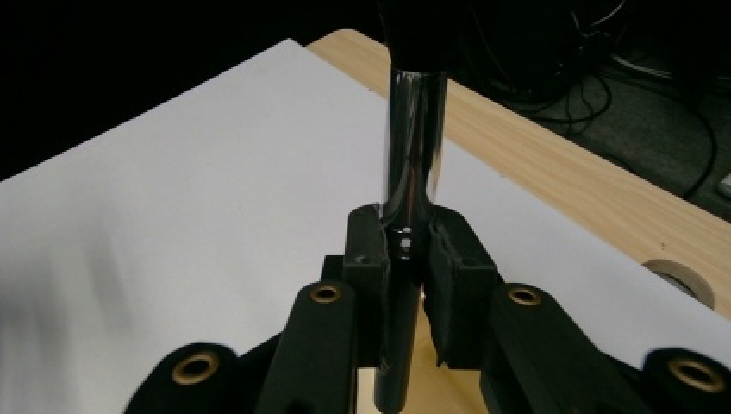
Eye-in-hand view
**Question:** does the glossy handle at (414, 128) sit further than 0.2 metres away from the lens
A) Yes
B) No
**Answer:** B)

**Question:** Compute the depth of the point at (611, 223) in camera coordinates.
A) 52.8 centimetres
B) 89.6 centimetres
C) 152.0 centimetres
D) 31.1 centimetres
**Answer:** D)

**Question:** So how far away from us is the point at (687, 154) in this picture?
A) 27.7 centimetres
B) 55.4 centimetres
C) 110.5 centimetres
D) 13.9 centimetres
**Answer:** C)

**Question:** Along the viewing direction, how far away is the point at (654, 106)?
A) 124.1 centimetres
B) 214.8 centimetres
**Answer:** A)

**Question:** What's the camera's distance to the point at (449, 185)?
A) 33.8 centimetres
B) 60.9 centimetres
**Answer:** A)

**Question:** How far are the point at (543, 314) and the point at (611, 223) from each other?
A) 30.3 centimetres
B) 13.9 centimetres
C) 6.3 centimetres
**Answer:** A)

